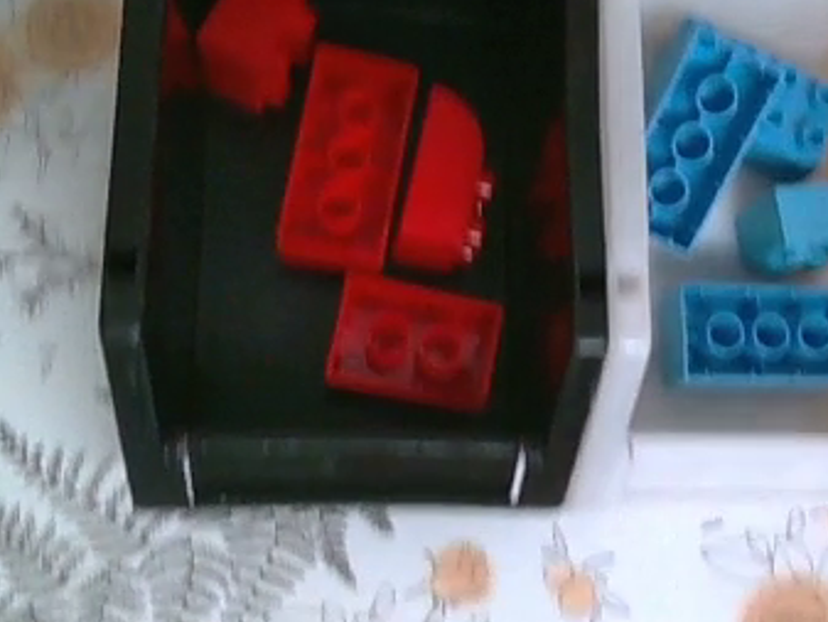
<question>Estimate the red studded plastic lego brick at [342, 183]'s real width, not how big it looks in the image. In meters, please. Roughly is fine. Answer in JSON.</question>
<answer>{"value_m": 0.03}</answer>
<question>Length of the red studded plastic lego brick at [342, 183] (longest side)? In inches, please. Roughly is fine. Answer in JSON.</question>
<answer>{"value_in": 3}</answer>
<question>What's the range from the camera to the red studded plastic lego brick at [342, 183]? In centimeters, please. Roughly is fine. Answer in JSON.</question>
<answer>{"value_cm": 29}</answer>
